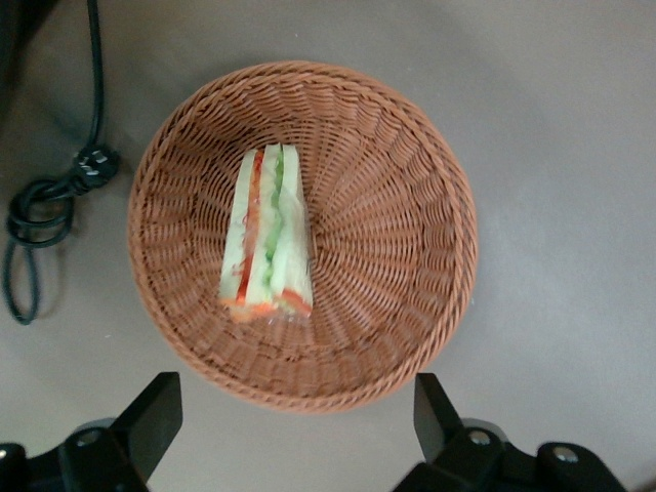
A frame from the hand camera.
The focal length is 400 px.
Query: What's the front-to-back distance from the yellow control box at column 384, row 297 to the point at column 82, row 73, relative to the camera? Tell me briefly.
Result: I don't see any yellow control box in this image.
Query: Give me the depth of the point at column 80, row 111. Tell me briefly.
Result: It's 38.3cm away.
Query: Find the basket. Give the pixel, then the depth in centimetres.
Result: column 400, row 247, 35.1cm
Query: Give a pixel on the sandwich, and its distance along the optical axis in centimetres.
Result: column 268, row 239, 28.2cm
